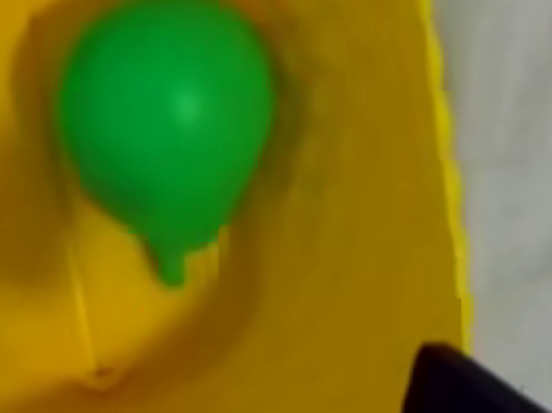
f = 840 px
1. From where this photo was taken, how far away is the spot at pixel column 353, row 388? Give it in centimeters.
22.5
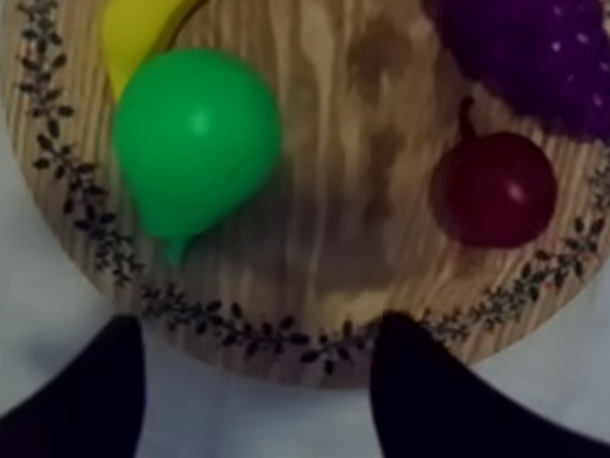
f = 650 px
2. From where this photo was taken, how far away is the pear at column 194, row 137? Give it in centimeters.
23.8
